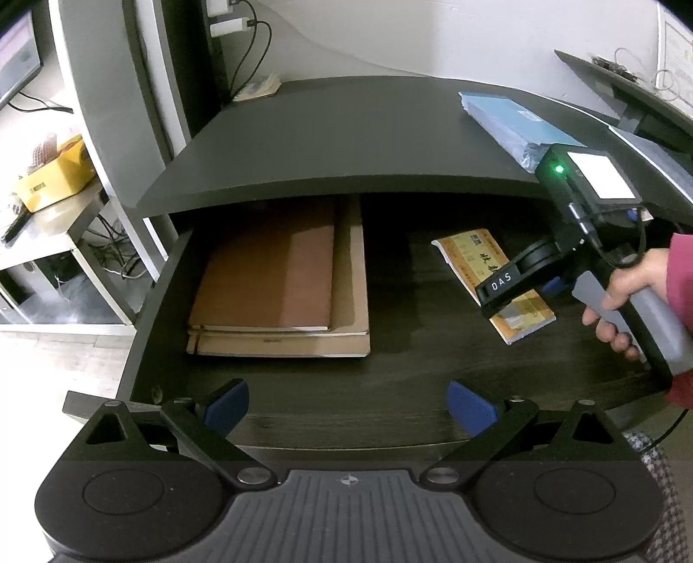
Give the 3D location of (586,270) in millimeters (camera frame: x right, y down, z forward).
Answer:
(180, -27, 198)

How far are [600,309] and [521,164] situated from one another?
167mm

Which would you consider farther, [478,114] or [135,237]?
[135,237]

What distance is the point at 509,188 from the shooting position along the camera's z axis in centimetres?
26.7

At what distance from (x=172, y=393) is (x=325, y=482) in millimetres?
263

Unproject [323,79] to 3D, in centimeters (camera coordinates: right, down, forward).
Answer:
(-5.5, -46.2, 54.3)

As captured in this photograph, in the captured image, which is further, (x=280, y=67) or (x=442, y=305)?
(x=280, y=67)

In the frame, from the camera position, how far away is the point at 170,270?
28.8cm

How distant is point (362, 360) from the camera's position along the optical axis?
30.9cm

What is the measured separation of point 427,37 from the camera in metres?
0.476

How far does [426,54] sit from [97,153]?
0.705 metres

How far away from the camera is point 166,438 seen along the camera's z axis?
0.274 feet

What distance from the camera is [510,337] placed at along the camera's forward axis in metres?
0.311

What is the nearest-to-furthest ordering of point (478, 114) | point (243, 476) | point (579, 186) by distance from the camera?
point (243, 476)
point (579, 186)
point (478, 114)

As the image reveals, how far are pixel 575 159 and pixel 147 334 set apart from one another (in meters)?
0.382

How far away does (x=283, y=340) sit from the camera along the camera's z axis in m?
0.301

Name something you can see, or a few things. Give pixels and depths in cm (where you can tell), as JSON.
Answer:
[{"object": "yellow box", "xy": [56, 173]}, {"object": "blue packet", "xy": [515, 121], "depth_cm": 29.6}, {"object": "open dark drawer", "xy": [412, 346], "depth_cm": 31.5}]

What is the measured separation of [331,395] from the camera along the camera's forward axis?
0.286 meters
